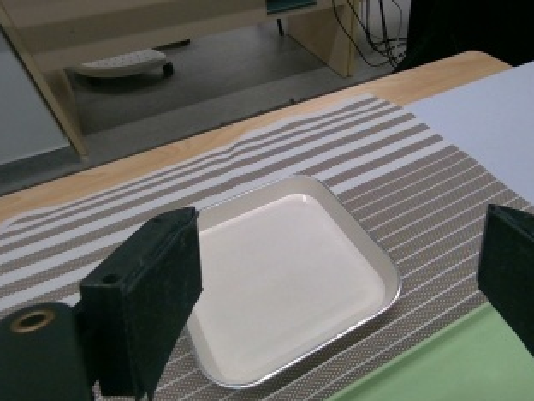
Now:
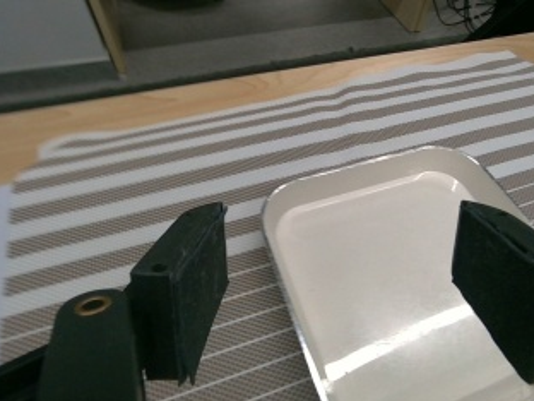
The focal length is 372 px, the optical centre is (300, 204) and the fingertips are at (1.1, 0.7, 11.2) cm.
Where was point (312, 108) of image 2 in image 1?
[209, 162]
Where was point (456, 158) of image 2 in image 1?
[310, 182]
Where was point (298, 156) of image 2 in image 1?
[193, 200]
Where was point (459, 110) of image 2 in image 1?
[320, 145]
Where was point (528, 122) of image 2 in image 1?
[371, 146]
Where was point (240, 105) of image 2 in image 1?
[156, 169]
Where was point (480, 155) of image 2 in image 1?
[332, 177]
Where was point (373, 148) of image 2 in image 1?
[251, 184]
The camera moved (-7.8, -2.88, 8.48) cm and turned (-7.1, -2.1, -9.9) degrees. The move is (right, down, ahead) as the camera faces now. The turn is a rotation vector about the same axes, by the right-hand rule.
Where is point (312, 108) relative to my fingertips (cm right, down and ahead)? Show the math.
In image 1: (209, 162)
Lens distortion: small
Corrected for the turn = (209, 162) rotated by (7.1, 2.1, 9.9) degrees = (234, 101)
Shift in x = 234 - 312 = -78 px
Pixels from centre = 234 - 300 = -66 px
Depth = (focal length * move right - pixels from centre * move ahead) / shift = (372 * (-7.8) - (-66) * 8.48) / (-78) = (-2901.6 - (-559.68)) / (-78) = -2341.92 / (-78) = 30.0 cm
Right of the camera = (x - centre x) * depth / focal length = (312 - 300) * 30.0 / 372 = 1.0 cm
Down from the camera = (y - centre y) * depth / focal length = (108 - 204) * 30.0 / 372 = -7.7 cm
From the fingertips = (right, down, depth) - fingertips = (1.0, -7.7, 30.0) - (1.1, 0.7, 11.2) = (-0.1, -8.4, 18.8) cm
Would closing now pinch that exact spot? no
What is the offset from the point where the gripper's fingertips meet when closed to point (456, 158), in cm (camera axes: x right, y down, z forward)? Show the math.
In image 1: (310, 182)
Lens distortion: small
Corrected for the turn = (310, 182) rotated by (7.1, 2.1, 9.9) degrees = (332, 139)
Shift in x = 332 - 456 = -124 px
Pixels from centre = 332 - 300 = 32 px
Depth = (focal length * move right - pixels from centre * move ahead) / shift = (372 * (-7.8) - 32 * 8.48) / (-124) = (-2901.6 - 271.36) / (-124) = -3172.96 / (-124) = 25.6 cm
Right of the camera = (x - centre x) * depth / focal length = (456 - 300) * 25.6 / 372 = 10.7 cm
Down from the camera = (y - centre y) * depth / focal length = (158 - 204) * 25.6 / 372 = -3.2 cm
From the fingertips = (right, down, depth) - fingertips = (10.7, -3.2, 25.6) - (1.1, 0.7, 11.2) = (9.6, -3.9, 14.4) cm
Would closing now pinch that exact spot? no
